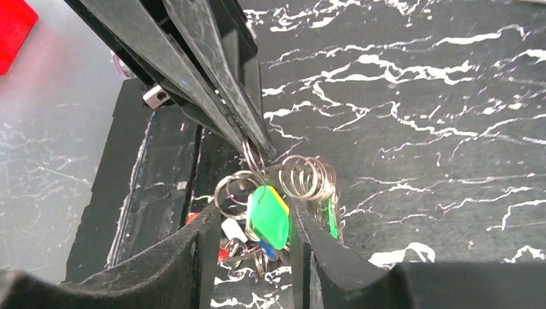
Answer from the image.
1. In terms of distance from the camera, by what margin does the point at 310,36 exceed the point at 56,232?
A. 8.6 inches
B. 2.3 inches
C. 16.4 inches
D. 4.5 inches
B. 2.3 inches
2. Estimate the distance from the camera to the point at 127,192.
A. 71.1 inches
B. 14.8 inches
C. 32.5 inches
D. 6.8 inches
B. 14.8 inches
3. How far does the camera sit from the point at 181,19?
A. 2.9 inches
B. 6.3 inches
B. 6.3 inches
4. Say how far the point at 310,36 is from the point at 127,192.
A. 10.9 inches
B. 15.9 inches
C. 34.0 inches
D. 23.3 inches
A. 10.9 inches
